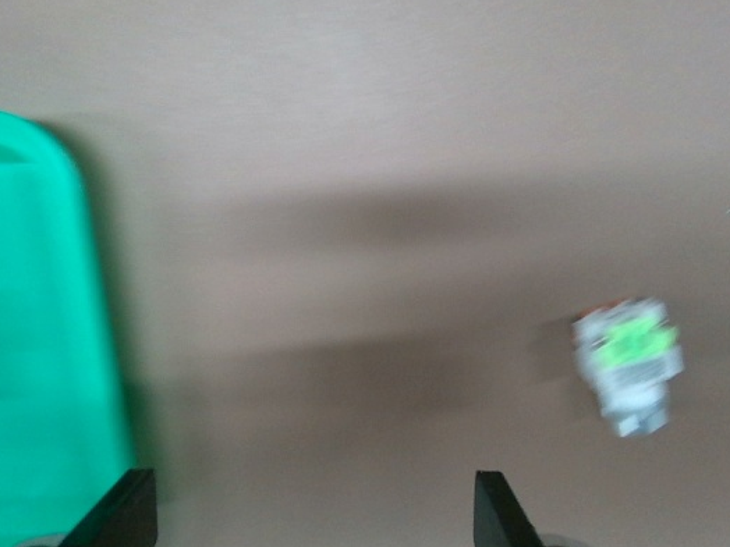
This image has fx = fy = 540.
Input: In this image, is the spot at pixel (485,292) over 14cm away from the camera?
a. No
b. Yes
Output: b
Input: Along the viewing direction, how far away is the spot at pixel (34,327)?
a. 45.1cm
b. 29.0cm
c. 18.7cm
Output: b
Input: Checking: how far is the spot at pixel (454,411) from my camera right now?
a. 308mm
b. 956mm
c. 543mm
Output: a
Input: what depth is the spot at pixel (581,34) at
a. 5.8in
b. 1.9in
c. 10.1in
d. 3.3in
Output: c
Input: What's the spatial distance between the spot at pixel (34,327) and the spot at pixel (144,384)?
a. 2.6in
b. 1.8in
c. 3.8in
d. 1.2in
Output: a
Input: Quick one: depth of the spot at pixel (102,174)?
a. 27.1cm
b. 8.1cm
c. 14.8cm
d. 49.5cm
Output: a
